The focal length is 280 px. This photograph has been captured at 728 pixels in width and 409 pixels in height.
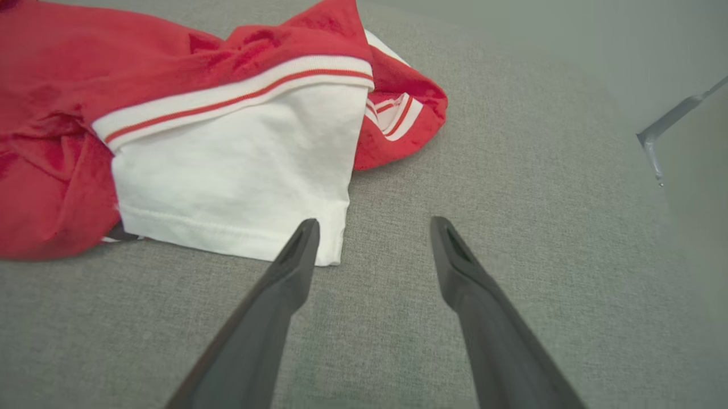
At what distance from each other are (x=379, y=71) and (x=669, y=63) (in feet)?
2.800

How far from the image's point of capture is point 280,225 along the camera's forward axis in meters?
0.174

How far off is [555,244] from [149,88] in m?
0.285

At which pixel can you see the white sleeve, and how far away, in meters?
[238,170], 0.162 meters

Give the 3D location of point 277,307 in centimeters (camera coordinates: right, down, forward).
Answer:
(-2.2, 2.6, 7.2)

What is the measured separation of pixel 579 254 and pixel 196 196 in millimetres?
266

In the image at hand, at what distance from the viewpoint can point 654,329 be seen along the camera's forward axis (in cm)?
19.5

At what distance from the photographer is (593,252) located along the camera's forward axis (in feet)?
0.699

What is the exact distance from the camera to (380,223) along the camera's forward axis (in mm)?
190

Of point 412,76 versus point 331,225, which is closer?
point 331,225

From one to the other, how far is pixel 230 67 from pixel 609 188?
0.325 metres

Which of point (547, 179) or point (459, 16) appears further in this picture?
point (459, 16)

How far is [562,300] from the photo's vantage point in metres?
0.190

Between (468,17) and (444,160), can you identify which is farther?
(468,17)

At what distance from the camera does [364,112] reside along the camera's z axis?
0.167 m

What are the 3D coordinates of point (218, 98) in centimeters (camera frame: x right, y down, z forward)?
(-8.4, -6.1, 16.1)

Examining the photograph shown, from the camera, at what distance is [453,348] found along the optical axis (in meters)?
0.166

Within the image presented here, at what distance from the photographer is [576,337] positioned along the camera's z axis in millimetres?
181
